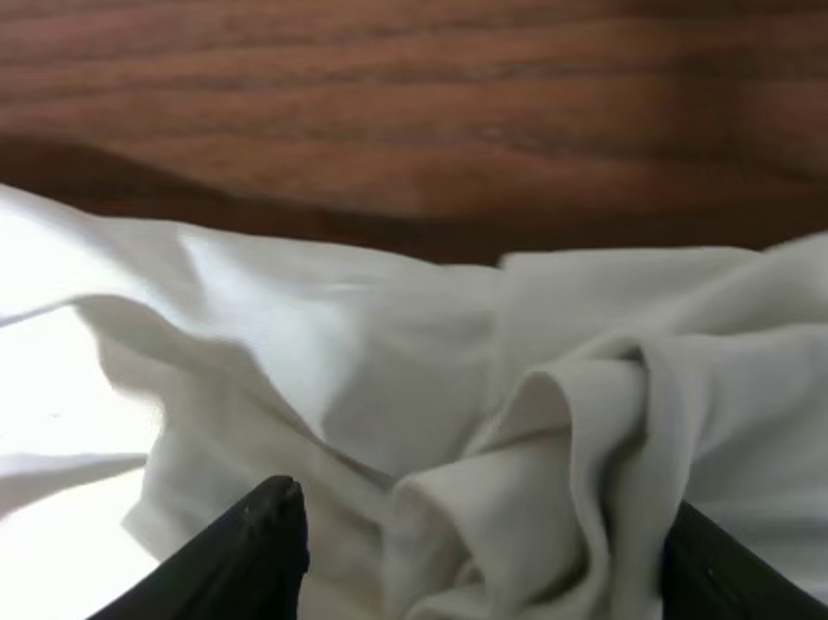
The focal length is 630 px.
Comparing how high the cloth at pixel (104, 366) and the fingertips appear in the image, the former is higher.
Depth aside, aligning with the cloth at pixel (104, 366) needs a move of 7 centimetres left and 1 centimetre up.
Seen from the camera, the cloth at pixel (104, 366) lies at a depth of 12 centimetres.
